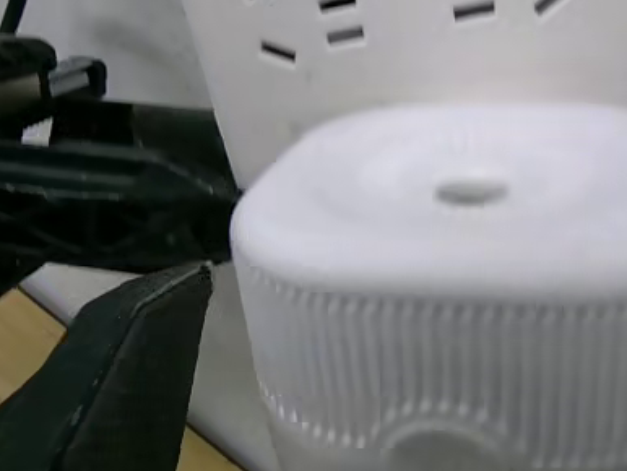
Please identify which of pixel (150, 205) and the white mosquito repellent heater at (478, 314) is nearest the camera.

white mosquito repellent heater at (478, 314)

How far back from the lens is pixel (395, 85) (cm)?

10.5

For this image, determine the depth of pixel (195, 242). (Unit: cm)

13.6

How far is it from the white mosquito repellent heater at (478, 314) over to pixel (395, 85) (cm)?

5.5

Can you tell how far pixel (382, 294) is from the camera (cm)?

6.4

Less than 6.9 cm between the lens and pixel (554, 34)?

no

